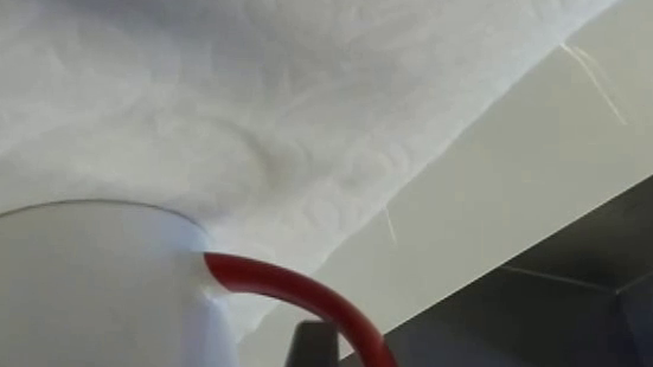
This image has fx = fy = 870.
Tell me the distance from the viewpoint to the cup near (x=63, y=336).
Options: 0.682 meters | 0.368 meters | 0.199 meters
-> 0.199 meters
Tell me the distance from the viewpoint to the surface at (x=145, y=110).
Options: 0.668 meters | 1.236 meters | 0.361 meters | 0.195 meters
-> 0.195 meters
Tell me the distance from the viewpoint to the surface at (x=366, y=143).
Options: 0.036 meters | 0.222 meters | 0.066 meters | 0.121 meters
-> 0.222 meters
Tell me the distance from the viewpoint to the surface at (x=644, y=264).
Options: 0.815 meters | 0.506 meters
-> 0.815 meters
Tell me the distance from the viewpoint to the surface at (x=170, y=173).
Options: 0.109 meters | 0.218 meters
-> 0.218 meters
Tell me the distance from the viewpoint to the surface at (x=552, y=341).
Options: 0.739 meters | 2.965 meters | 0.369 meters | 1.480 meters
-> 0.739 meters
